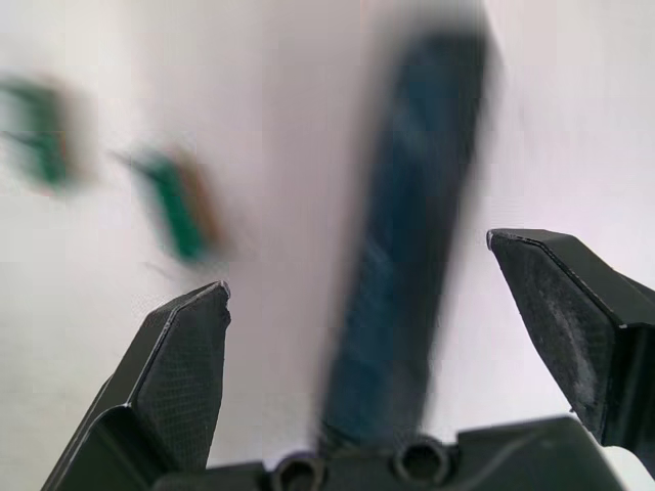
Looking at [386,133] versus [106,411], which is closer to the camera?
[106,411]

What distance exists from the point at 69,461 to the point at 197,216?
12.0 cm

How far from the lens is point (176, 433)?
0.07 meters

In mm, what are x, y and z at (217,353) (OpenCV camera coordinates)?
(-26, 26, 95)

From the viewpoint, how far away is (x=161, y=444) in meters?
0.07

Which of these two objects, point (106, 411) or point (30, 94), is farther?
point (30, 94)

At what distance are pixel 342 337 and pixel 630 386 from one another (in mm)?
104

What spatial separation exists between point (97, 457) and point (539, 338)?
0.09 m

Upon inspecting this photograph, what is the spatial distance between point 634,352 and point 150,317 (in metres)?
0.09

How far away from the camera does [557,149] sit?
0.454ft

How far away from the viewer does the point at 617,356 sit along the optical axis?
6.2cm

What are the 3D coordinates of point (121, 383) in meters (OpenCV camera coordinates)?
(-0.034, 0.023, 0.065)

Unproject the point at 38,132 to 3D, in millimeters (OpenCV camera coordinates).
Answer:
(-129, -49, 174)

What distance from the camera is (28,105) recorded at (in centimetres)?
17.4

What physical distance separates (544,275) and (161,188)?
0.14 m

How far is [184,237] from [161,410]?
0.11 m

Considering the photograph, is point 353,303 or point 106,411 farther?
point 353,303

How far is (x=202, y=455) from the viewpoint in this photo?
77mm

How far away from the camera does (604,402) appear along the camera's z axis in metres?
0.07

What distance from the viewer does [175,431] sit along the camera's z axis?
0.07 meters

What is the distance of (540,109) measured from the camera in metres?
0.14
